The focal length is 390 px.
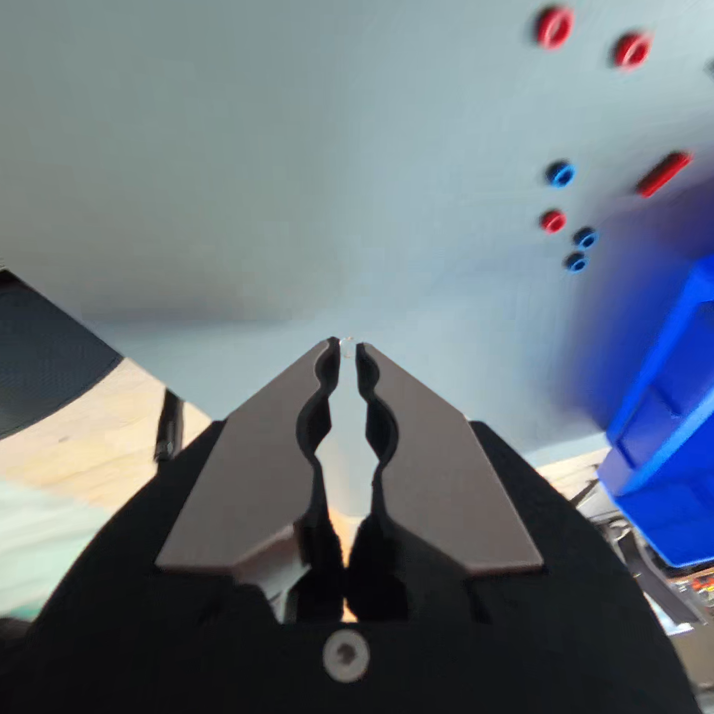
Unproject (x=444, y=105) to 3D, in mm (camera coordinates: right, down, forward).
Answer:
(24, -69, 115)

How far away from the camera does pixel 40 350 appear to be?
204mm

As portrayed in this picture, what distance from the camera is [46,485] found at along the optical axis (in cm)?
160.7

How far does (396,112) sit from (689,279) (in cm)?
16.5

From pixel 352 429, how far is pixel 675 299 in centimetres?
18.4

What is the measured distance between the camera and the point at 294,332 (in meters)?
0.17

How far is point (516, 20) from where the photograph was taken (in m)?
0.10

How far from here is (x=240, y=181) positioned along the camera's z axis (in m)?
0.12

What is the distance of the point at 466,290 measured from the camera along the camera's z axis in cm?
16.9

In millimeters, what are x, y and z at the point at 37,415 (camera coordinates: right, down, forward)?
(-195, 37, 233)

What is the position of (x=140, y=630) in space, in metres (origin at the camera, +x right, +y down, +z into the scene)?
(-0.031, 0.039, 0.052)

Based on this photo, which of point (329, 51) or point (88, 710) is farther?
point (329, 51)

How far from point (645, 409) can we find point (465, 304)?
0.13 metres

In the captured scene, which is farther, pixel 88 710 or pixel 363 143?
pixel 363 143

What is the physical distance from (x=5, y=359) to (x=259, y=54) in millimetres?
203

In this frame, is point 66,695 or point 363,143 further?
point 363,143

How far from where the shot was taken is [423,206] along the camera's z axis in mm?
137

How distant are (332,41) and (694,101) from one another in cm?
11.4

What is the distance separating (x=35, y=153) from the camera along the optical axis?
103 mm

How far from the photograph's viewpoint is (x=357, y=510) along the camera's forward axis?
0.36 meters

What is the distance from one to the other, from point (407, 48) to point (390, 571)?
0.399 feet
